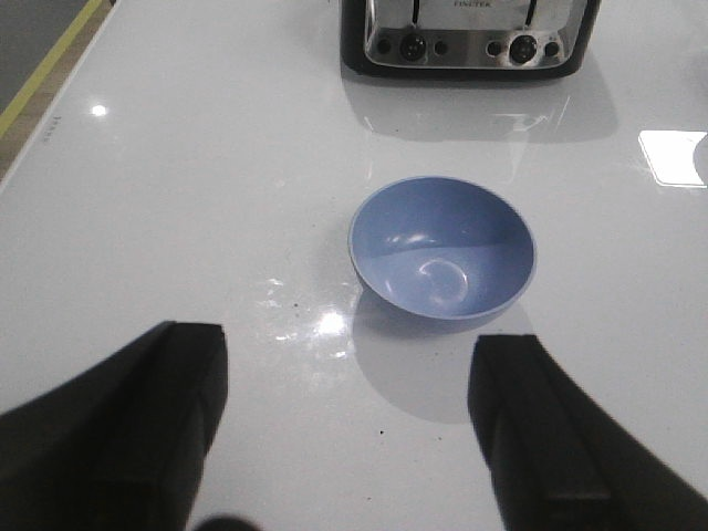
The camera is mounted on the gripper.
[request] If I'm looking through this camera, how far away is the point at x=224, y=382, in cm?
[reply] ~11.1cm.
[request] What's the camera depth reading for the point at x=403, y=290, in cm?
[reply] ~42.1cm.
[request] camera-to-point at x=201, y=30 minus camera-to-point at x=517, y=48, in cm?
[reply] ~11.9cm.
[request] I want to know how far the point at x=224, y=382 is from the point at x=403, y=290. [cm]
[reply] ~31.7cm.
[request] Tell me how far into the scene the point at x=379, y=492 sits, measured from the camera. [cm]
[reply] ~33.3cm.
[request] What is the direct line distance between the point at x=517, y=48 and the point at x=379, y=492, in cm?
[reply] ~44.9cm.
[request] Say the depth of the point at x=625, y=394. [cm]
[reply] ~37.3cm.
